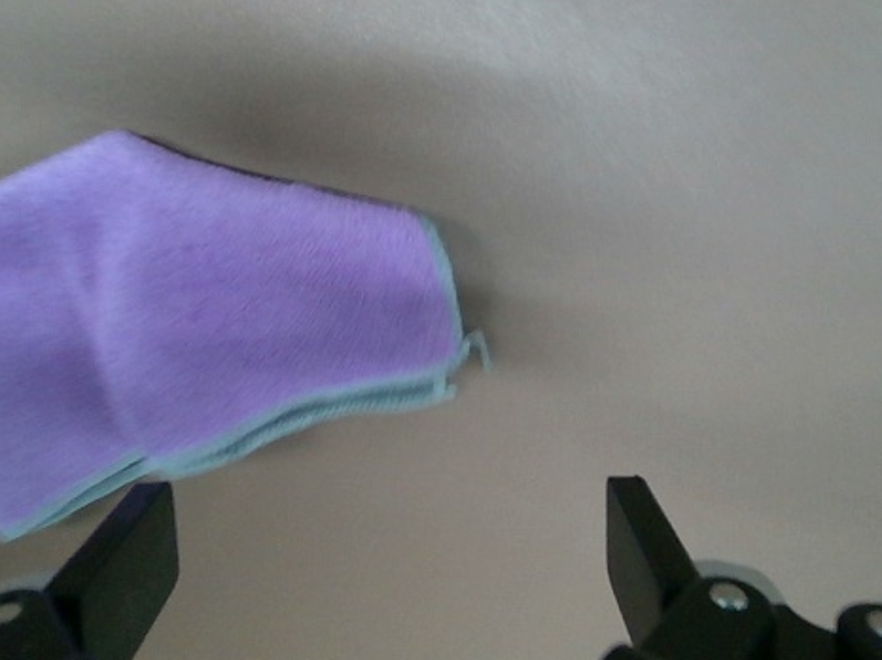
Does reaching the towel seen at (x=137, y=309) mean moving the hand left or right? Left for the towel seen at (x=137, y=309).
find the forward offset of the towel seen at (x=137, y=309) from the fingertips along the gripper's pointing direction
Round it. 10 centimeters.
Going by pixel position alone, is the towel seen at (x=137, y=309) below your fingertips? No.
